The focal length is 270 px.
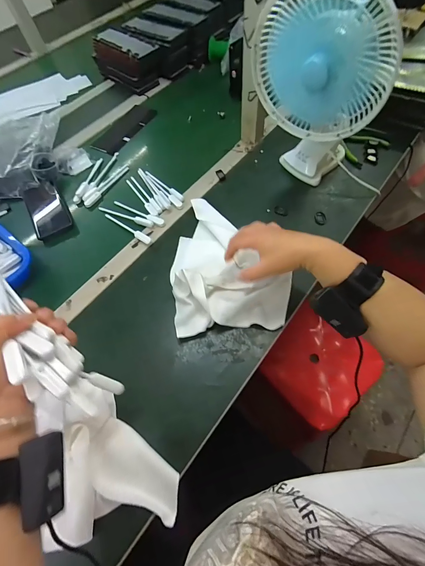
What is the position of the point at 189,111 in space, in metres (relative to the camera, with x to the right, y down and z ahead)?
(-0.064, -0.479, 0.750)

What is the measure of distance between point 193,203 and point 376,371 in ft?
1.732

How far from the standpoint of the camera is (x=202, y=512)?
1.904 ft

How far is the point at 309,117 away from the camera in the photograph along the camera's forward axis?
1.655 ft

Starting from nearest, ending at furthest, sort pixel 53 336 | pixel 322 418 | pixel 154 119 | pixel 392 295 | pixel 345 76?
pixel 53 336 → pixel 392 295 → pixel 345 76 → pixel 322 418 → pixel 154 119

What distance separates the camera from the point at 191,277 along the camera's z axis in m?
0.424

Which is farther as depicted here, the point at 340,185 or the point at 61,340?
the point at 340,185

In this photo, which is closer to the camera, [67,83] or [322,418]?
[322,418]

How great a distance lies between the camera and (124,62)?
0.750 meters

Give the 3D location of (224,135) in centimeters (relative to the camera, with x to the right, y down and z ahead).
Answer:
(3.2, -39.7, 72.2)

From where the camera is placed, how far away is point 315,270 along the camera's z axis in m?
0.353

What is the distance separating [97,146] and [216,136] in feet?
1.035

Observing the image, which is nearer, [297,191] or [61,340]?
[61,340]

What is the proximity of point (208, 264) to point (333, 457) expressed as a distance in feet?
3.168

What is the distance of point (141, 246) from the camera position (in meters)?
0.534

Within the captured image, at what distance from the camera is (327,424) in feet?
2.106

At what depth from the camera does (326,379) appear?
0.705 m

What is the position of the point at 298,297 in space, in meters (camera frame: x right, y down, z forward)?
(0.147, 0.025, 0.457)

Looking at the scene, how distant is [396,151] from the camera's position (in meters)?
0.618

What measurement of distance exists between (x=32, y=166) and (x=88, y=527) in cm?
69.6

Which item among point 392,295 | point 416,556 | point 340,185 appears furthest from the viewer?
point 340,185

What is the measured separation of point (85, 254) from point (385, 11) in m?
0.603

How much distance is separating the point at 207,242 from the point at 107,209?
0.247m
